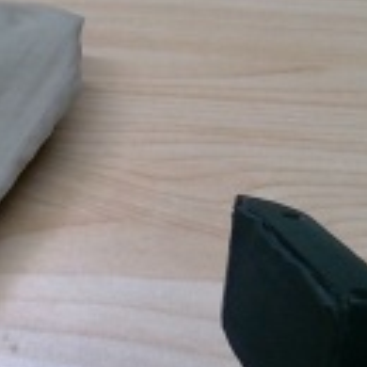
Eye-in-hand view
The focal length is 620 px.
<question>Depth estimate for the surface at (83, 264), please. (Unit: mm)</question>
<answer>189 mm</answer>
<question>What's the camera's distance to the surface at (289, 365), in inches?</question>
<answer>3.4 in</answer>
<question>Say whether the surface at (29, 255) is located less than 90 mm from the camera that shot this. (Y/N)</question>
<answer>N</answer>
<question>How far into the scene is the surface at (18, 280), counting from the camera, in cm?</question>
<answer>18.3 cm</answer>
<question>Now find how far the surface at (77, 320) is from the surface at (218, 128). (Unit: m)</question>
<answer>0.095 m</answer>
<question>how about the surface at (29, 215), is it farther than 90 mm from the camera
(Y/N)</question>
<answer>Y</answer>
